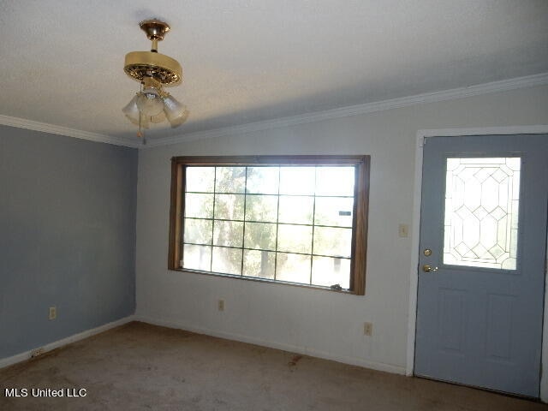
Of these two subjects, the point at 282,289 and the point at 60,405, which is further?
the point at 282,289

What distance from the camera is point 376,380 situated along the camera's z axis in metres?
3.12

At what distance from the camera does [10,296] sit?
3180mm

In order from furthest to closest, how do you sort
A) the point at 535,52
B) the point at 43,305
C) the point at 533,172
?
the point at 43,305 > the point at 533,172 > the point at 535,52

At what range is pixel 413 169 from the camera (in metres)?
3.22

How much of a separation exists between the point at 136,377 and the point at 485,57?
3309 millimetres

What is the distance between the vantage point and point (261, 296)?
12.4ft

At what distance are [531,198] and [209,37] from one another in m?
2.52

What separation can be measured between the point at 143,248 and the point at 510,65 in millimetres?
3781

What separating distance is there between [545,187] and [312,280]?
199 cm

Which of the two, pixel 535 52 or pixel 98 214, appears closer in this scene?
pixel 535 52

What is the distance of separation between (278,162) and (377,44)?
178 centimetres

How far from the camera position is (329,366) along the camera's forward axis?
3.35 meters

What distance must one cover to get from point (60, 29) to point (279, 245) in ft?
8.47

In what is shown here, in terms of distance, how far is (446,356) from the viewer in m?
3.12

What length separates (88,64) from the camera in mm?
2129

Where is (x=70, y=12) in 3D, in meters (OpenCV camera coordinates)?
(-0.83, -0.79, 1.59)

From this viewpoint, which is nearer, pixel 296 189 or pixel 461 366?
pixel 461 366

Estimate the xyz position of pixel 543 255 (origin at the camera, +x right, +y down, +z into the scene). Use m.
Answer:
(1.96, 0.36, 2.85)

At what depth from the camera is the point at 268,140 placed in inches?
148

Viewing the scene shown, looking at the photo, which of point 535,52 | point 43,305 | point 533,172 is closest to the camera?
point 535,52

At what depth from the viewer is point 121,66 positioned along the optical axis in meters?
2.17

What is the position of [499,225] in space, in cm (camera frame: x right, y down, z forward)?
(170, 15, 295)
